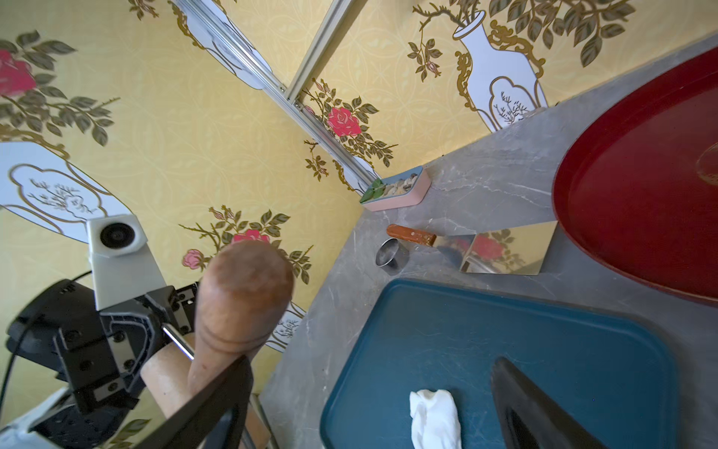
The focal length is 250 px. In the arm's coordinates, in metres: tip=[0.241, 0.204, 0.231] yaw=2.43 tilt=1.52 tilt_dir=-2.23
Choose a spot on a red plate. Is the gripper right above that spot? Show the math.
Red plate: pixel (637, 175)
Spot straight below the gripper: (368, 370)
Offset right in the image ~ 0.217 m
Offset up in the image ~ 0.223 m
Image right, in the arm's axes = (cos(yaw), sin(yaw)) = (cos(2.43), sin(2.43)) = (-0.757, 0.653)
Image up, in the arm's axes = (-sin(yaw), cos(yaw)) = (-0.653, -0.757)
Move = offset right * image right + offset up * image up = 0.217 * (-0.757, 0.653) + 0.223 * (-0.653, -0.757) = (-0.310, -0.027) m
Goal = tip + move = (0.241, 0.204) + (-0.310, -0.027) = (-0.069, 0.177) m
Distance to move = sqrt((-0.310)**2 + (-0.027)**2) = 0.311 m
Lined up (within 0.02 m)? 0.311 >= 0.02, so no
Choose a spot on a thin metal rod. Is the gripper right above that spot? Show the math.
Thin metal rod: pixel (168, 328)
Spot straight below the gripper: (368, 370)
Offset right in the image ~ -0.151 m
Offset up in the image ~ 0.066 m
Image right, in the arm's axes = (cos(yaw), sin(yaw)) = (cos(2.43), sin(2.43)) = (-0.757, 0.653)
Image up, in the arm's axes = (-sin(yaw), cos(yaw)) = (-0.653, -0.757)
Move = offset right * image right + offset up * image up = -0.151 * (-0.757, 0.653) + 0.066 * (-0.653, -0.757) = (0.071, -0.149) m
Goal = tip + move = (0.241, 0.204) + (0.071, -0.149) = (0.312, 0.055) m
Distance to move = sqrt(0.071**2 + (-0.149)**2) = 0.165 m
Lined up (within 0.02 m)? 0.165 >= 0.02, so no
